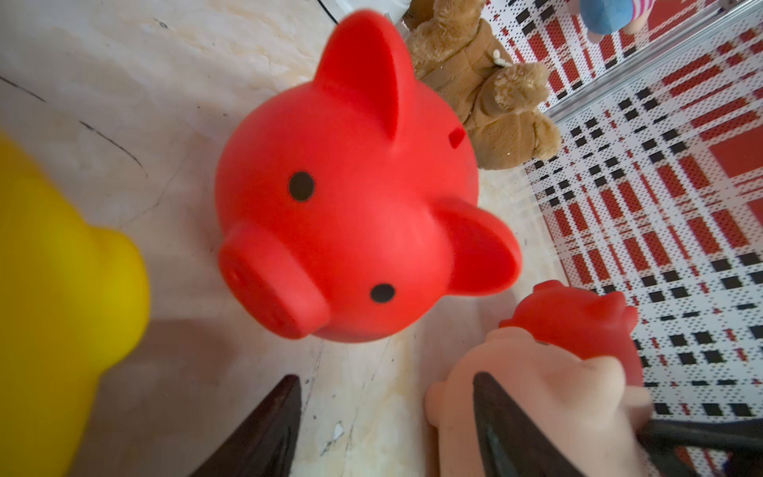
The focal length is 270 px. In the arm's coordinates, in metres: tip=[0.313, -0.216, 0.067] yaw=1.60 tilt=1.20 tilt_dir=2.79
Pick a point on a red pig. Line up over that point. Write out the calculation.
Red pig: pixel (351, 185)
Going straight down, the gripper lands at: (306, 397)
Gap right in the image ≈ -0.043 m, after correcting for the viewing angle (in raw pixels, the point is right of the landing spot)
Gap up in the image ≈ 0.041 m
Image right, in the arm's axes = (cos(yaw), sin(yaw)) = (cos(1.60), sin(1.60)) = (-0.029, 1.000)
Image up, in the arm's axes = (-sin(yaw), cos(yaw)) = (-1.000, -0.029)
Move = gap right × image right + gap up × image up = -0.043 × (-0.029, 1.000) + 0.041 × (-1.000, -0.029) = (-0.040, -0.044) m
New position = tip + move = (0.313, -0.216) + (-0.040, -0.044) = (0.273, -0.260) m
Distance to move = √((-0.040)² + (-0.044)²) = 0.059 m
Already lined up (within 0.02 m)? 0.059 ≥ 0.02, so no
